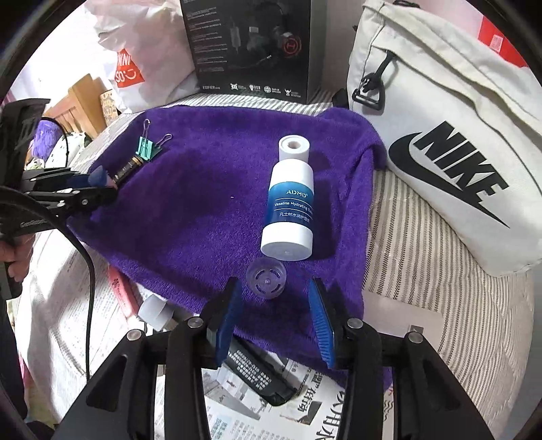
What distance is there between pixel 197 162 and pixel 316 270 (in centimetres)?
17.3

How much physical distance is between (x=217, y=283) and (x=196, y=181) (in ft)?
0.36

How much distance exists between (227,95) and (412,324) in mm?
413

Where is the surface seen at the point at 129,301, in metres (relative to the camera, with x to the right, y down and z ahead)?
(-0.124, 0.060, 0.139)

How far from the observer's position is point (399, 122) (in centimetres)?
15.1

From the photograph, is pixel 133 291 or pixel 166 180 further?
pixel 166 180

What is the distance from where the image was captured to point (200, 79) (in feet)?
0.96

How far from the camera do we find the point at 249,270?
6.14 inches

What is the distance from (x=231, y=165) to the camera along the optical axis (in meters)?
0.21

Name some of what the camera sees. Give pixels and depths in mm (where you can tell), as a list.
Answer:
- purple towel [203,189]: 197 mm
- white cap [293,146]: 187 mm
- grey Nike bag [457,152]
- small clear cap [266,278]
- white lid [155,309]: 125 mm

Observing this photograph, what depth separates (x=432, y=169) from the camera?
0.482 ft

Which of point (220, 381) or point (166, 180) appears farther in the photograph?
point (166, 180)

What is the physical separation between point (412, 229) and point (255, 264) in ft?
0.50

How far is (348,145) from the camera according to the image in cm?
18.8

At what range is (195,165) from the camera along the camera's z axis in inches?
8.47

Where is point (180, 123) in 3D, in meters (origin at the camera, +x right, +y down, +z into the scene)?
(-0.132, -0.148, 0.241)

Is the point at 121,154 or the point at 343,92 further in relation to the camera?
the point at 343,92

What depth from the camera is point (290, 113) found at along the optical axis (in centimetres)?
20.3
